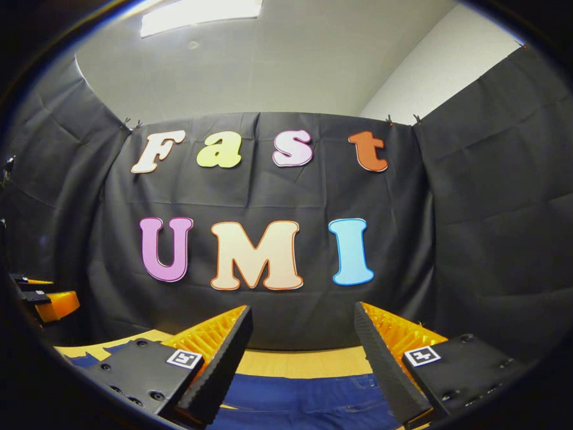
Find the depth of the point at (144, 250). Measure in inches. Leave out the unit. 27.3
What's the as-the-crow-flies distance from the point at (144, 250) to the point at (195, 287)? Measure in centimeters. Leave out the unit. 27.6
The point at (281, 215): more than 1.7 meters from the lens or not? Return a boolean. false
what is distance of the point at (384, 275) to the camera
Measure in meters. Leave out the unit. 0.721
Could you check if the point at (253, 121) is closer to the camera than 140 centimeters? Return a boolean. true
